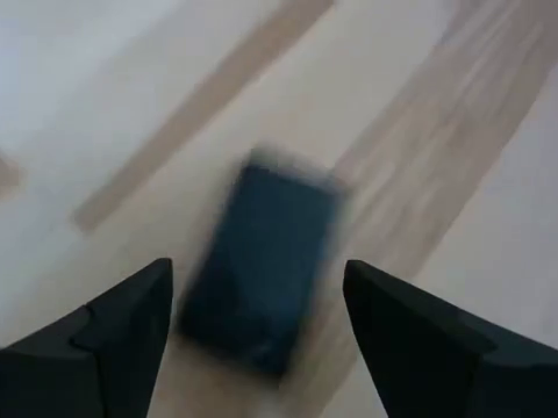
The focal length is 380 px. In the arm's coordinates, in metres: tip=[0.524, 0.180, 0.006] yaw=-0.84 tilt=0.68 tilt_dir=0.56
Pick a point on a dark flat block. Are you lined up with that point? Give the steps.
Dark flat block: at (264, 267)
Spot straight below the gripper: (260, 276)
Offset right in the image ~ 0.001 m
Offset up in the image ~ 0.003 m
Image right, in the arm's axes = (cos(yaw), sin(yaw)) = (cos(-0.84), sin(-0.84)) = (0.667, -0.745)
Image up, in the arm's axes = (-sin(yaw), cos(yaw)) = (0.745, 0.667)
Move = offset right * image right + offset up * image up = 0.001 * (0.667, -0.745) + 0.003 * (0.745, 0.667) = (0.003, 0.001) m
Target = tip + move = (0.524, 0.180) + (0.003, 0.001) = (0.527, 0.181) m
Distance to move = sqrt(0.003**2 + 0.001**2) = 0.003 m
Lined up (within 0.02 m)? 0.003 < 0.02, so yes
